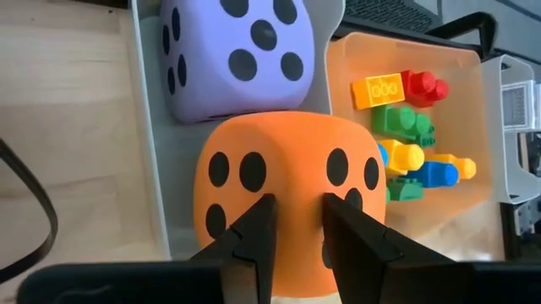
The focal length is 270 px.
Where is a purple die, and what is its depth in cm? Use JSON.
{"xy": [237, 55], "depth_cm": 13.9}
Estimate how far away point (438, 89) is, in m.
0.339
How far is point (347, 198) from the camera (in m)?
0.116
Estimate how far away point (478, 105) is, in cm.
35.2
